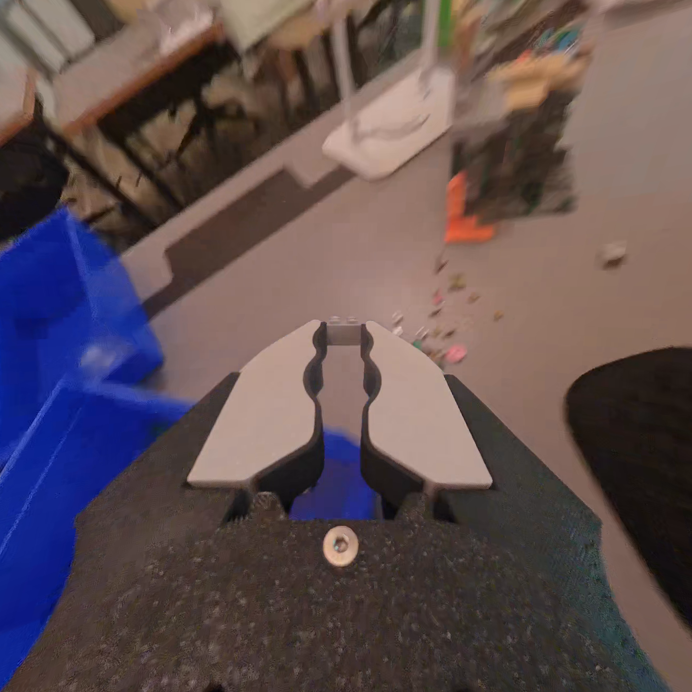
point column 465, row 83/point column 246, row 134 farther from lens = point column 246, row 134
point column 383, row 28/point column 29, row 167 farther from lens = point column 383, row 28
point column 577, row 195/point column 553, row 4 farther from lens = point column 553, row 4
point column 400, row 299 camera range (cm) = 32
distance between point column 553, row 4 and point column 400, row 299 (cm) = 60
